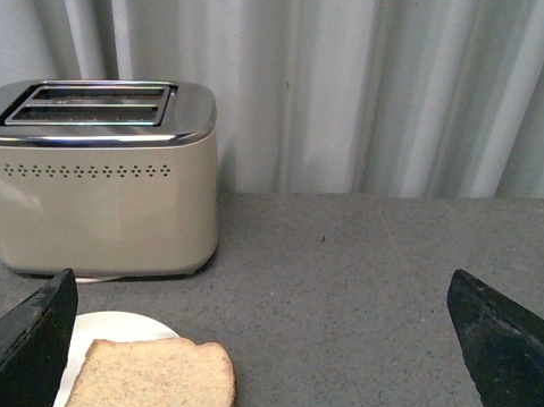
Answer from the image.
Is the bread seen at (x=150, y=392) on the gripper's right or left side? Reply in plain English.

The bread seen at (x=150, y=392) is positioned to the gripper's left.

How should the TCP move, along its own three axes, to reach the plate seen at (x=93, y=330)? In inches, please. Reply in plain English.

The hand-frame displacement from the fingertips to the plate seen at (x=93, y=330) is 5.0 inches to the left, 10.8 inches down and 8.9 inches forward.

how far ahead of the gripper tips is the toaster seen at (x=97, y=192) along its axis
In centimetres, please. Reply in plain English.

The approach-axis offset between the TCP and the toaster seen at (x=97, y=192) is 29.3 centimetres.

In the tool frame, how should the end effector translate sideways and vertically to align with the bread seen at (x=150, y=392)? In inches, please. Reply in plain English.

In the gripper's own frame, pointing the fingers straight at the bread seen at (x=150, y=392) calls for a shift of 2.4 inches to the left and 10.2 inches down.

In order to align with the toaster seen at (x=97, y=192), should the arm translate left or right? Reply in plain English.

With respect to the fingers, the toaster seen at (x=97, y=192) is located on the left.

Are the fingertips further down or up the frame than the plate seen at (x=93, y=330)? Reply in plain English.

The fingertips are further up in the frame.

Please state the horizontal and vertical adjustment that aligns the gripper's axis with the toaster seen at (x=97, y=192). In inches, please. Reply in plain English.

In the gripper frame, pointing the fingers straight at the toaster seen at (x=97, y=192) calls for a shift of 4.9 inches to the left and 6.2 inches down.

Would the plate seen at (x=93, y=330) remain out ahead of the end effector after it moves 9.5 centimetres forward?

Yes.

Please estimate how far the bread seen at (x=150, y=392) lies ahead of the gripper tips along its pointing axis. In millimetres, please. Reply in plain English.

The approach depth from the fingertips to the bread seen at (x=150, y=392) is about 151 millimetres.

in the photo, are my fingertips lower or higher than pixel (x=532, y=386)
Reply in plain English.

The fingertips are higher in the photo.

